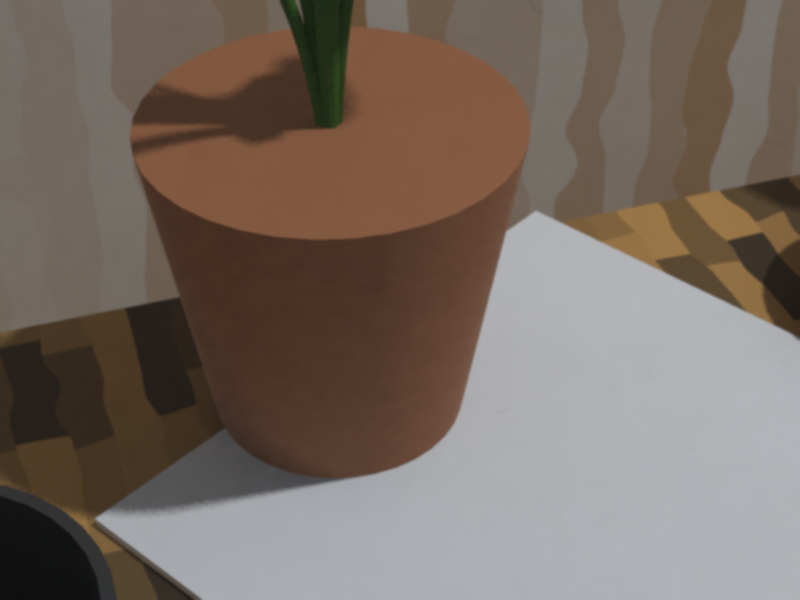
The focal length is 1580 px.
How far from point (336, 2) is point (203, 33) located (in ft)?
0.852

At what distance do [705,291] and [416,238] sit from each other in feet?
0.584

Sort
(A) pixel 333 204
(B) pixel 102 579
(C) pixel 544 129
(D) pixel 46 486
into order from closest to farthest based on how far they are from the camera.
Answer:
(B) pixel 102 579, (A) pixel 333 204, (D) pixel 46 486, (C) pixel 544 129

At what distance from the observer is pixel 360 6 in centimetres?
68.0

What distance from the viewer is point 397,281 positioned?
41.8 cm

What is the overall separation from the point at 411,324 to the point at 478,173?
0.045 metres

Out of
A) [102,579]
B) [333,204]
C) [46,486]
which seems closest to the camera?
[102,579]

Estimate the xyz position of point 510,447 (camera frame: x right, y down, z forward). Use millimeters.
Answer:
(34, 45, 487)

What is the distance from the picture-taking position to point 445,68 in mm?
469

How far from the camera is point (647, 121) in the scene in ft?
2.523

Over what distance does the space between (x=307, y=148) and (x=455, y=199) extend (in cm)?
4.7

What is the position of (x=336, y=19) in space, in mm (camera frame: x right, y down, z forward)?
(-17, -74, 419)

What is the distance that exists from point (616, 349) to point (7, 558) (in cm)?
24.2

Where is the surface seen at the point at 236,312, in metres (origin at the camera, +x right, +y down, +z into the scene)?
(-0.045, 0.003, 0.432)

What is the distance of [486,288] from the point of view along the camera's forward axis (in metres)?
0.456

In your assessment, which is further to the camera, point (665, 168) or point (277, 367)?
point (665, 168)

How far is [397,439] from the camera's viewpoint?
47.0cm

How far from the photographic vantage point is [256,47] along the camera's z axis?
47.9 centimetres

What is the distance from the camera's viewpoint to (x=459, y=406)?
494 mm

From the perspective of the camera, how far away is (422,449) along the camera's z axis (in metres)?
0.483

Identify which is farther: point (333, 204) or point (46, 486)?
point (46, 486)

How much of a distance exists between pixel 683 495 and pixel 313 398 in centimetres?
11.5
